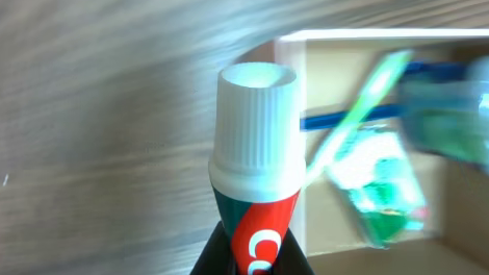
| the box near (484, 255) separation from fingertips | 275 mm |
